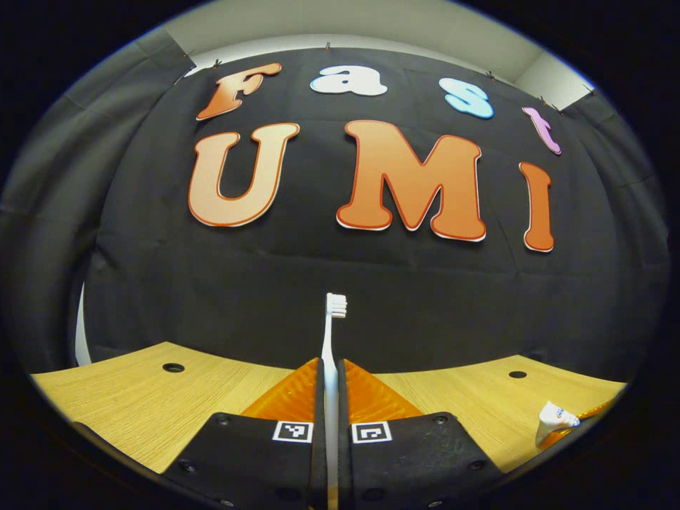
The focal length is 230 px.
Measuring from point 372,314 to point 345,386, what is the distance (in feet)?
1.458

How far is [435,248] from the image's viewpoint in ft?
1.746

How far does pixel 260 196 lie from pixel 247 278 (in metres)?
0.234

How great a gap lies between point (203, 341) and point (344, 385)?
0.610m

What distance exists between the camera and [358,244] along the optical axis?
52.6 cm

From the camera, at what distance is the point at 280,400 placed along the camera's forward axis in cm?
8.2

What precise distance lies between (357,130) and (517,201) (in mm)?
495

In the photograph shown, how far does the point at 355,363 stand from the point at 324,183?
20.50 inches

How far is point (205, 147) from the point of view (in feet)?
1.707

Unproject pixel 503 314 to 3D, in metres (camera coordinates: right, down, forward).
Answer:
(0.481, 0.193, 0.511)

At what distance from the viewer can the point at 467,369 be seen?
51.5 cm

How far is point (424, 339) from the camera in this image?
53.2 centimetres

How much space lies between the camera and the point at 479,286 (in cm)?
52.4

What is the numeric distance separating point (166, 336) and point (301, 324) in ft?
1.489

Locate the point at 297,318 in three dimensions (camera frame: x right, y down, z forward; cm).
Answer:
(-10.2, 17.5, 52.4)

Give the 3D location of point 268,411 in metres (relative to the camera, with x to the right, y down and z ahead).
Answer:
(-0.030, 0.076, 0.071)

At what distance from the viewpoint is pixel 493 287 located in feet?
1.669

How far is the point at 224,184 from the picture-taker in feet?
1.715
